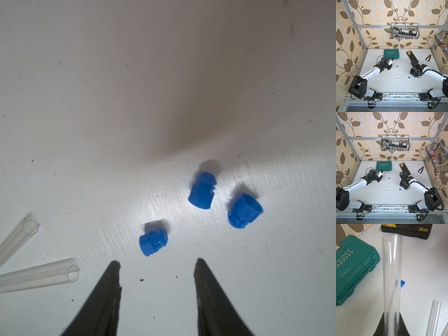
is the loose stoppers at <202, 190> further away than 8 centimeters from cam yes
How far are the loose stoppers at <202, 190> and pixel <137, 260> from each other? Looks like 9.7 centimeters.
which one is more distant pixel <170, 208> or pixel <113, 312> Pixel <170, 208>, by depth.
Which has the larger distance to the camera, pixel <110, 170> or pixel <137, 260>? Pixel <137, 260> is further.
